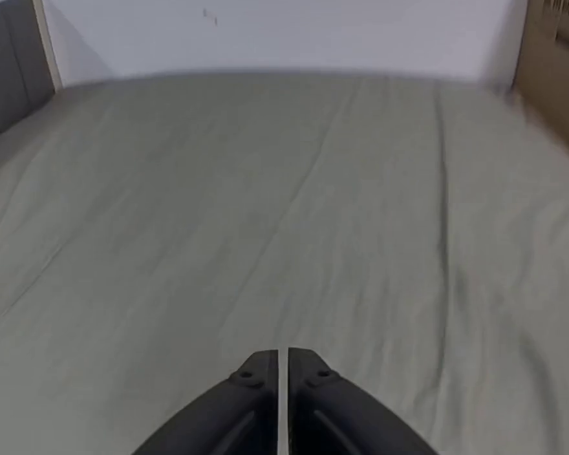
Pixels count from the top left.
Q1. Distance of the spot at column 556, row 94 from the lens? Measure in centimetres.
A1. 71.5 cm

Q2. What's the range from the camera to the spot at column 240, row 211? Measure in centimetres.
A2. 50.4 cm

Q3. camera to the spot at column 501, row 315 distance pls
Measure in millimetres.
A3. 356 mm

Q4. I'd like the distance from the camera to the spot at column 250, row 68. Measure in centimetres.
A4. 102.3 cm

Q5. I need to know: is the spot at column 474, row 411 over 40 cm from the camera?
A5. nope

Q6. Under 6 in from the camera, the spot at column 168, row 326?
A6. nope

